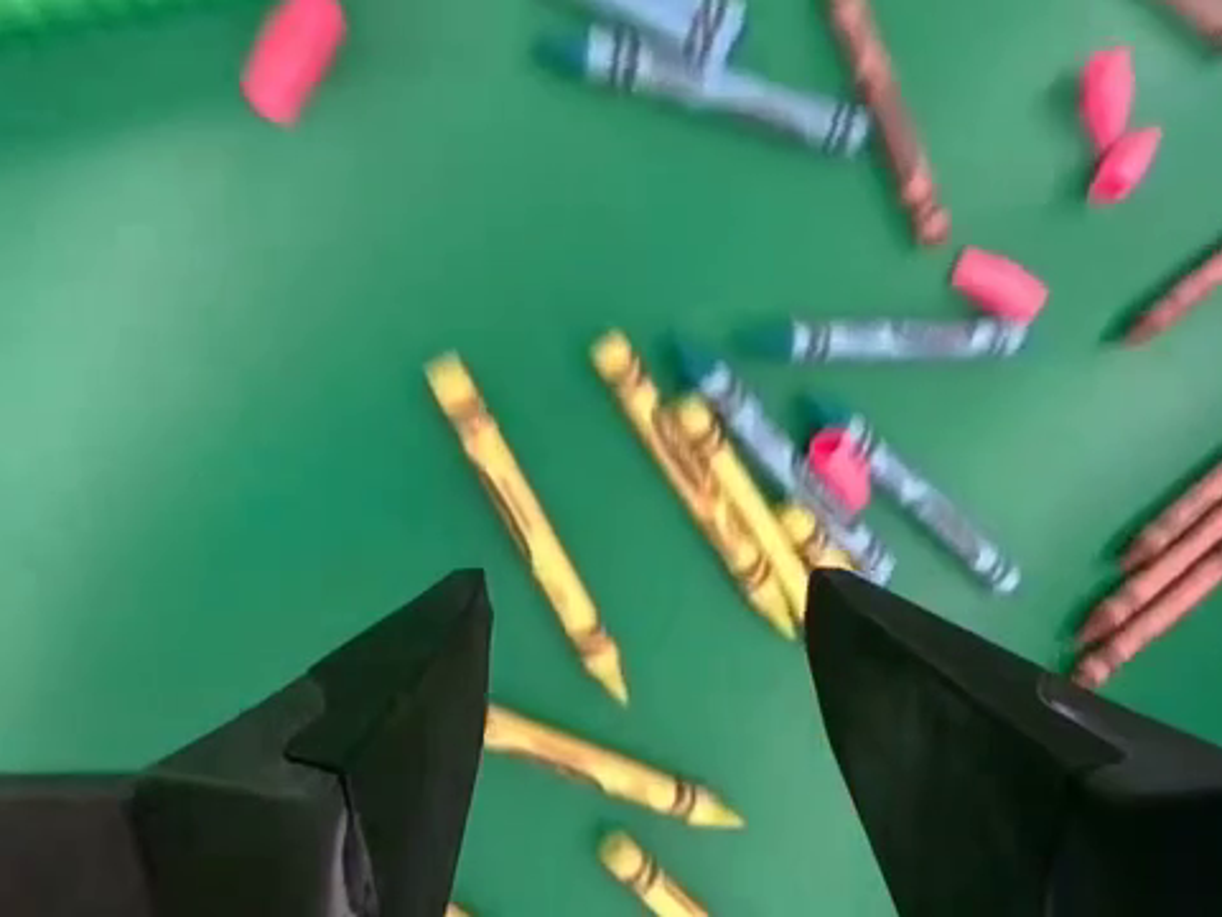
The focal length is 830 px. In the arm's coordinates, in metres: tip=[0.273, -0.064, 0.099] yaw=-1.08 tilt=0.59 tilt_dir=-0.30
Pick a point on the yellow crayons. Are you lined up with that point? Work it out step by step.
Yellow crayons: pixel (520, 520)
Spot straight below the gripper: (456, 569)
Offset right in the image ≈ 0.014 m
Offset up in the image ≈ 0.011 m
Image right, in the arm's axes = (cos(yaw), sin(yaw)) = (cos(-1.08), sin(-1.08)) = (0.471, -0.882)
Image up, in the arm's axes = (-sin(yaw), cos(yaw)) = (0.882, 0.471)
Move = offset right * image right + offset up * image up = 0.014 * (0.471, -0.882) + 0.011 * (0.882, 0.471) = (0.016, -0.007) m
New position = tip + move = (0.273, -0.064) + (0.016, -0.007) = (0.289, -0.071) m
Distance to move = sqrt(0.016^2 + (-0.007)^2) = 0.017 m
Lined up (within 0.02 m)? 0.017 < 0.02, so yes
